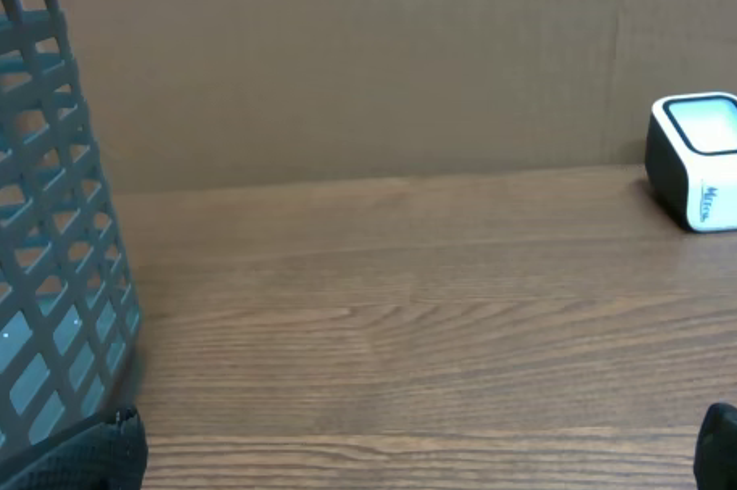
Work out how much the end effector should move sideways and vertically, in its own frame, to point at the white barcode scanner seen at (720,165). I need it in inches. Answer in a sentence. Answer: Aligning the claw with the white barcode scanner seen at (720,165) in the gripper's own frame takes 10.3 in to the right and 2.3 in down.
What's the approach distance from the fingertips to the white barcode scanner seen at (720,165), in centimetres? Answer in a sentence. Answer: The remaining forward travel before the fingers are even with the white barcode scanner seen at (720,165) is 35.5 cm.
